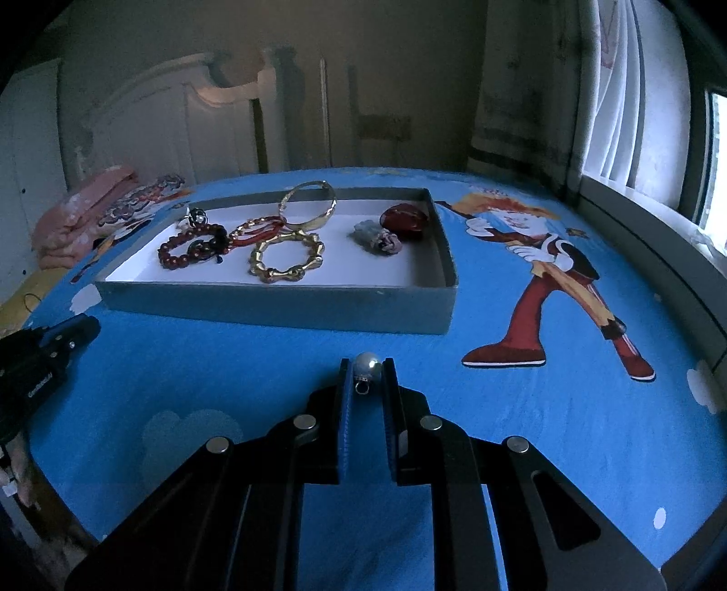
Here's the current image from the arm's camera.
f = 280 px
proximity winner the grey tray located at (272, 309) vs pixel (394, 125) = the grey tray located at (272, 309)
estimated depth of pixel (193, 434) = 10 cm
pixel (556, 368) z distance from camera = 13 cm
distance camera to pixel (158, 218) = 37 cm
camera depth of pixel (433, 148) = 84 cm
